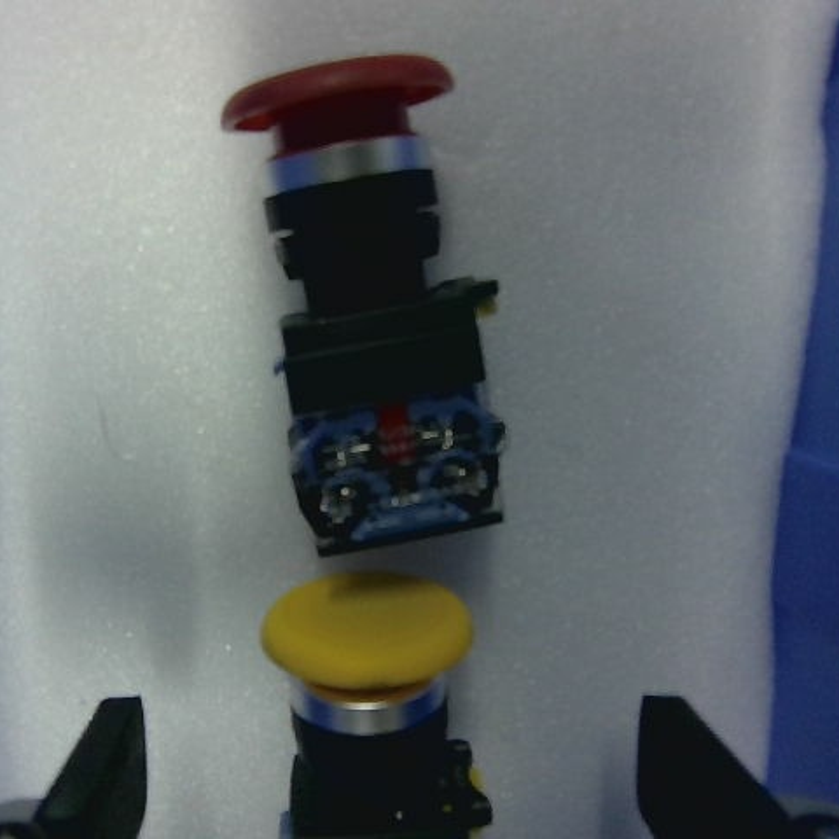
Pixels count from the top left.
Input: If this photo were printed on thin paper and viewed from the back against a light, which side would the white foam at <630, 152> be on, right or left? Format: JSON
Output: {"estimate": "left"}
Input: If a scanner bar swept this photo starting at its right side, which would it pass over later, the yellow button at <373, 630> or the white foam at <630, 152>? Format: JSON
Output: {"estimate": "the yellow button"}
